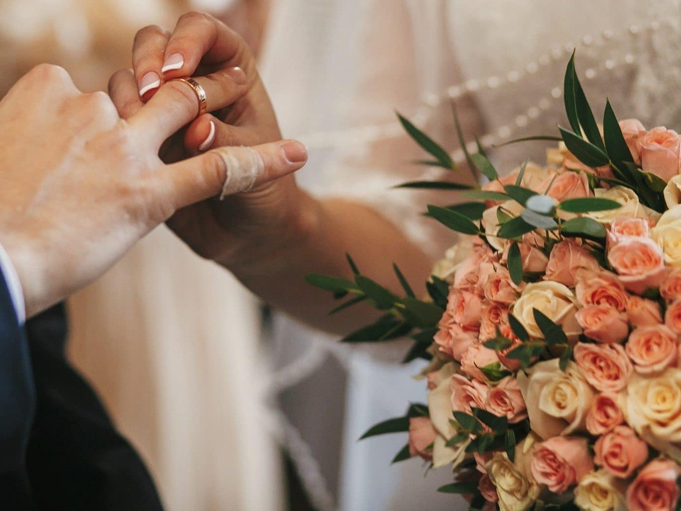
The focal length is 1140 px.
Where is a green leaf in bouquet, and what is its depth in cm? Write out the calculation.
Position in the image: (434, 185)
Edge pixels: (395, 185), (472, 187)
Apparent size = √((472 - 395)² + (187 - 185)²) = 77 px
Real size ≈ 4.4 cm
Distance = focal length × real size / apparent size = 1140 × 4.4 / 77 = 65.1 cm
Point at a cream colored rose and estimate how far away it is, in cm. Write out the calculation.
Position in the image: (556, 398)
Edge pixels: (540, 362), (570, 433)
Apparent size = √((570 - 540)² + (433 - 362)²) = 77 px
Real size ≈ 3.5 cm
Distance = focal length × real size / apparent size = 1140 × 3.5 / 77 = 51.8 cm
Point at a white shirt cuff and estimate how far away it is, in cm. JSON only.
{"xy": [0, 258], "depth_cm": 49.5}
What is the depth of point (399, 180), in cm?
91.1
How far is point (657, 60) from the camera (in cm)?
73.9
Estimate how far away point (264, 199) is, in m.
0.683
